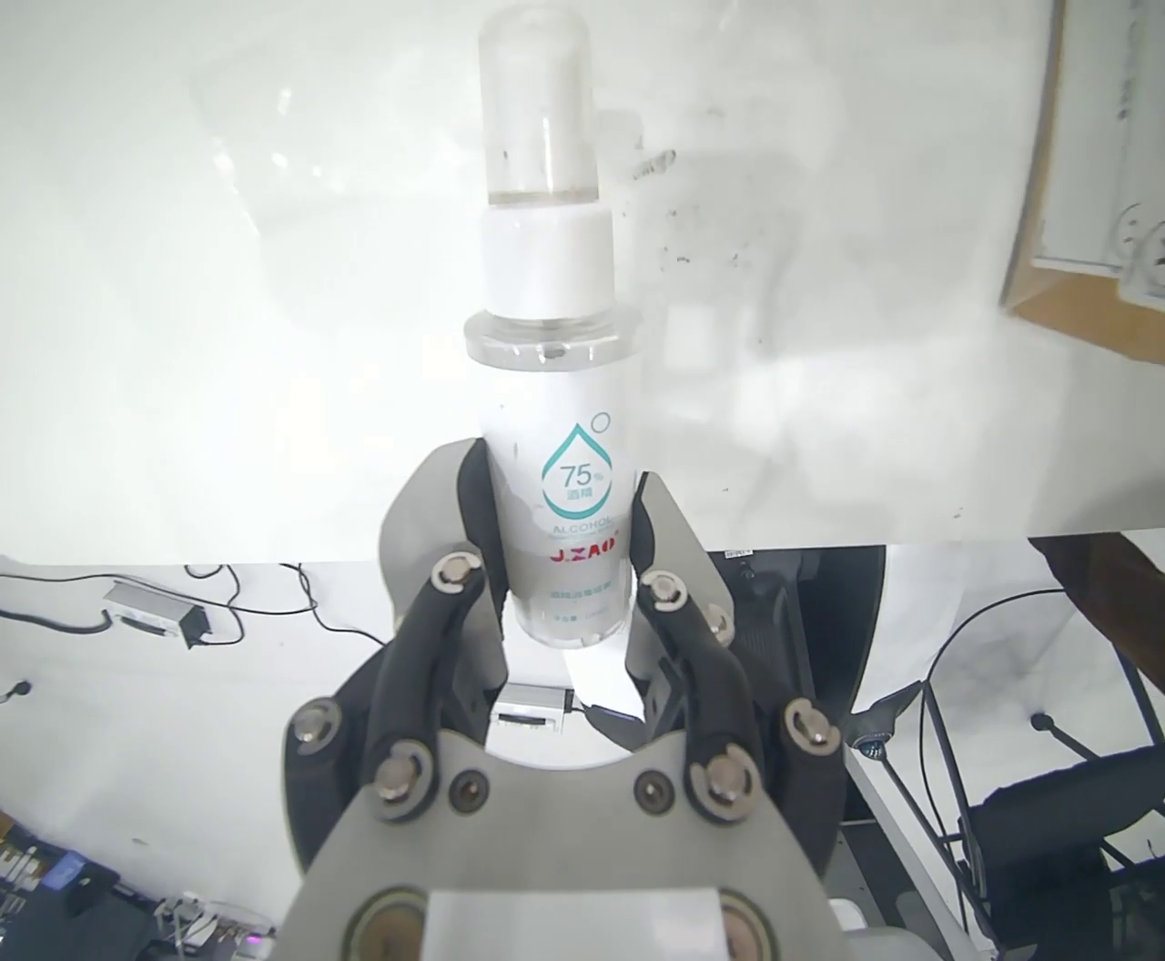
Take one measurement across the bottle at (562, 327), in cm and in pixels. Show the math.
True size ≈ 3.7 cm
Opposite edges: (465, 327), (636, 327)
Size in pixels = 636 - 465 = 171 px
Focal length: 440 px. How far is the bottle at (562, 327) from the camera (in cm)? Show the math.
Depth = focal length × true size / size in pixels = 440 × 3.7 / 171 = 9.5 cm
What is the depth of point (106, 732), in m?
1.633
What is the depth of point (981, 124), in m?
0.109
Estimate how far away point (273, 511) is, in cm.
20.7
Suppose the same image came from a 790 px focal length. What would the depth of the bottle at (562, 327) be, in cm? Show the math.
Depth = focal length × true size / size in pixels = 790 × 3.7 / 171 = 17.1 cm
